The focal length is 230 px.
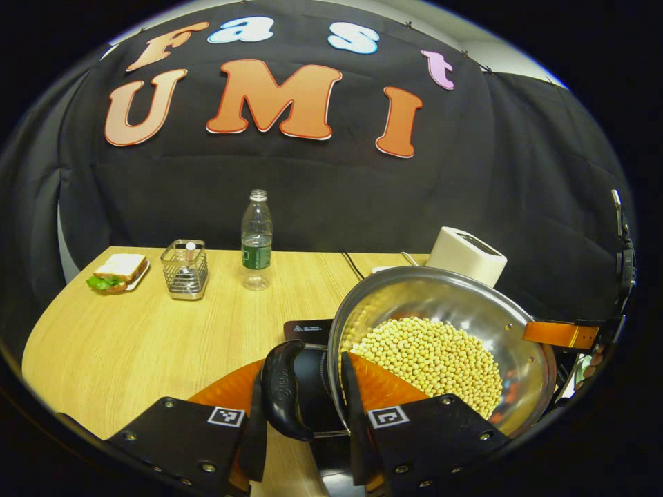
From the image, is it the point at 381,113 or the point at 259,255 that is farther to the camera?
the point at 381,113

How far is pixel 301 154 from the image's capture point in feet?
1.95

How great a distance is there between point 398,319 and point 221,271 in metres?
0.42

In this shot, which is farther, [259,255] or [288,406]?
[259,255]

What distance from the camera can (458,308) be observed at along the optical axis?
25.5 centimetres

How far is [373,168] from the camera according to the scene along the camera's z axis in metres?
0.67

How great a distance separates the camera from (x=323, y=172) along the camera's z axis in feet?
2.09

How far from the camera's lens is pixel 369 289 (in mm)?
208

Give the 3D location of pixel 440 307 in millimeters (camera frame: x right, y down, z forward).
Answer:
(148, 87, 259)

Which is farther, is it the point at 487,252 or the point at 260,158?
the point at 260,158

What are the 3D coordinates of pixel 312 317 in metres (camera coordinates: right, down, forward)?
(-0.034, 0.149, 0.401)

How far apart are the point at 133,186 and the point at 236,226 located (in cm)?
40.4

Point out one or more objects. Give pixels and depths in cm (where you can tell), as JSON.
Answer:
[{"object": "plate", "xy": [135, 283], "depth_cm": 33.5}, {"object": "wooden table", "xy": [139, 345], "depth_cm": 22.0}, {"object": "steel pot", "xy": [457, 297], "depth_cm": 25.4}, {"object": "wire holder", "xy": [185, 270]}, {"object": "black induction cooktop", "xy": [309, 330], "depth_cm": 30.0}, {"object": "water bottle", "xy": [256, 241]}]

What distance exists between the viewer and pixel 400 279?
0.24 meters

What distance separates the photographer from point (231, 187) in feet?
1.92

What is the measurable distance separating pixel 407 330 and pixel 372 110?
2.261 feet

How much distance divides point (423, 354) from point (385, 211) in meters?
0.63

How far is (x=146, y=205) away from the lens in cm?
51.8
